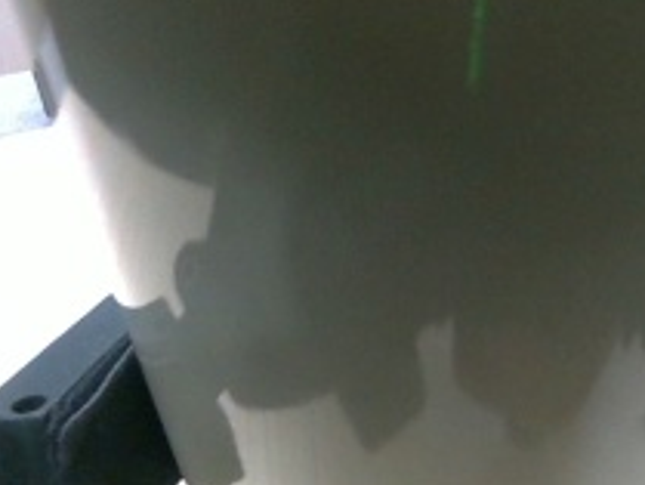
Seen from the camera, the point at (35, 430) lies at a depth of 6.6 centimetres.
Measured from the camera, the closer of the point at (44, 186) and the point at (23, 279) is the point at (23, 279).
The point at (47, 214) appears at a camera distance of 32.6 centimetres.
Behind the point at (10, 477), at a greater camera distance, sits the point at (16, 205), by 26.8 centimetres.
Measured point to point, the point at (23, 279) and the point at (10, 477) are 23.3 centimetres apart.
